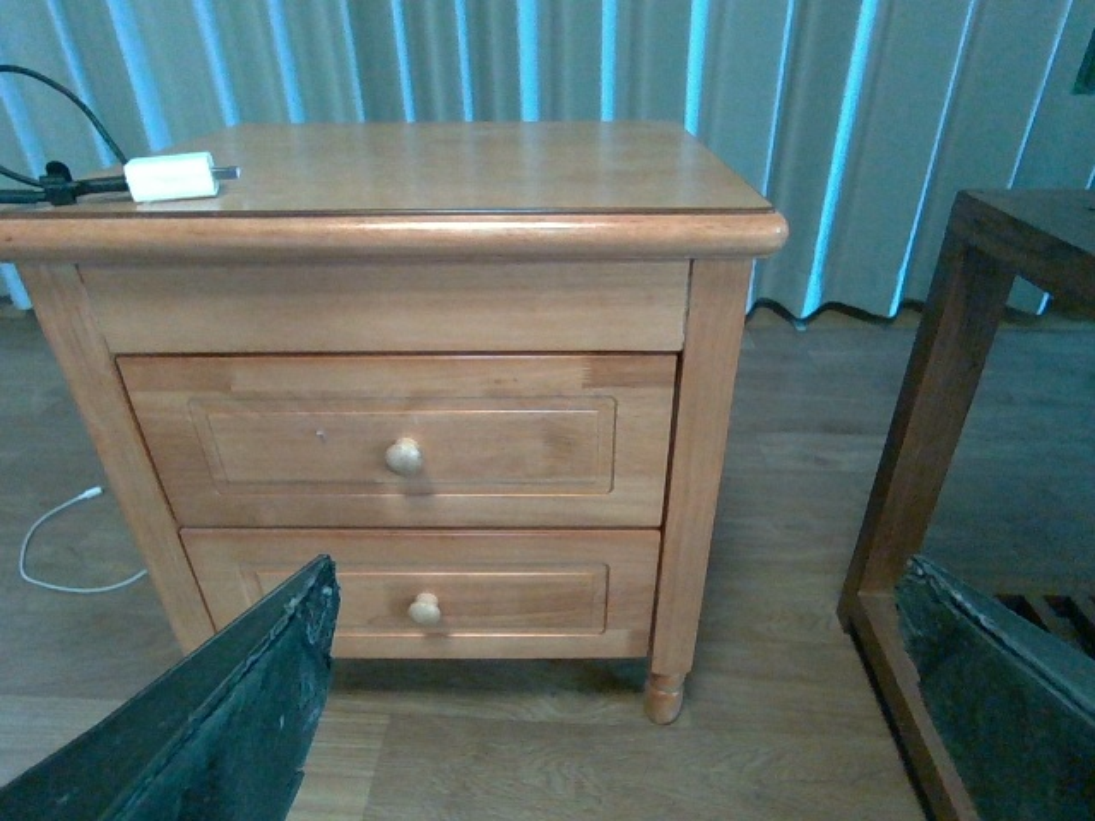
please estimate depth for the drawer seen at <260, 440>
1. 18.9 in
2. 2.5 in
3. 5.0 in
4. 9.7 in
1. 18.9 in
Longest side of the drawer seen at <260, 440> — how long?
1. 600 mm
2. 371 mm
2. 371 mm
